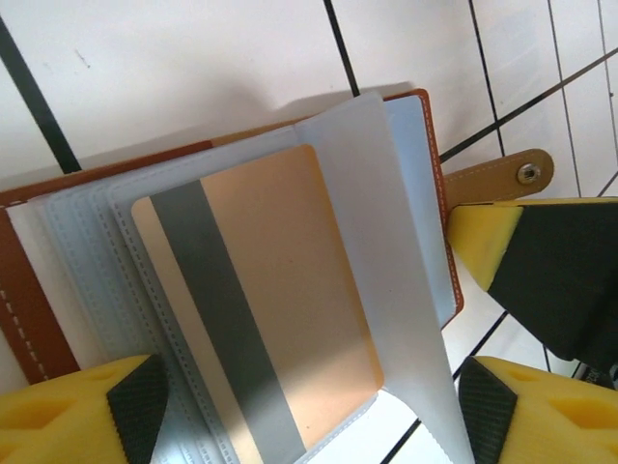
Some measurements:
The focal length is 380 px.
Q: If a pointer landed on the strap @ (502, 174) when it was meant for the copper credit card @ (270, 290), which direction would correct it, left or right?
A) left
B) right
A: A) left
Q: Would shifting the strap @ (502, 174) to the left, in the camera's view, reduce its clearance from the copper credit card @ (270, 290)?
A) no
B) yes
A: B) yes
